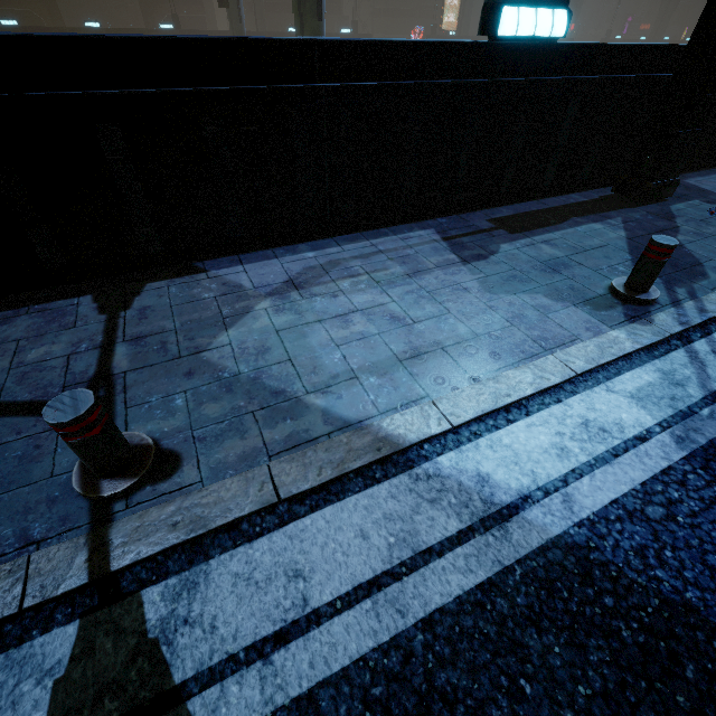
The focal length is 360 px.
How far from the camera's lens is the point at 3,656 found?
160 centimetres

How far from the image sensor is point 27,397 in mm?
2668

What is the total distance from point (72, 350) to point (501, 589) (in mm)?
3623

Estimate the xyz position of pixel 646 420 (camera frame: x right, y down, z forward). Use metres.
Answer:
(2.10, 0.45, 2.61)

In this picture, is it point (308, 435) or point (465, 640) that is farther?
point (308, 435)

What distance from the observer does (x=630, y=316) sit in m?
3.58

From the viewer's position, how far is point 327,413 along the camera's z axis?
261 centimetres

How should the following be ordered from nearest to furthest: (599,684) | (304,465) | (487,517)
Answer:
(599,684)
(487,517)
(304,465)

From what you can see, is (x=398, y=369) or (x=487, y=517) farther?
(x=398, y=369)

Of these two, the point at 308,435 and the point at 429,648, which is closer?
the point at 429,648

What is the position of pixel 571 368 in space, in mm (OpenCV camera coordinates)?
(1773, 88, 2979)

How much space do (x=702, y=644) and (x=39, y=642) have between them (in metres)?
3.03

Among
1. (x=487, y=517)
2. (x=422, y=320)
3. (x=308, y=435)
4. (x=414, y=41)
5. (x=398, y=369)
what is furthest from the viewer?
(x=414, y=41)

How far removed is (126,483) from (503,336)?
3111mm

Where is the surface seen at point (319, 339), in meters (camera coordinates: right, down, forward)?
(-0.35, -0.17, 3.23)

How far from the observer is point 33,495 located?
2115 mm

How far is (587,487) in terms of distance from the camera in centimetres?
221

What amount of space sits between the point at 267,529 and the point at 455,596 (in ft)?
3.43

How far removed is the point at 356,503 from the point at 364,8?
226ft

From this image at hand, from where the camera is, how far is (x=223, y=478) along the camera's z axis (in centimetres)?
221

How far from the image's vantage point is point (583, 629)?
1.68 metres

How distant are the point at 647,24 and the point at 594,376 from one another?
11418 centimetres

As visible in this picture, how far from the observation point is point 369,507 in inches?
83.3
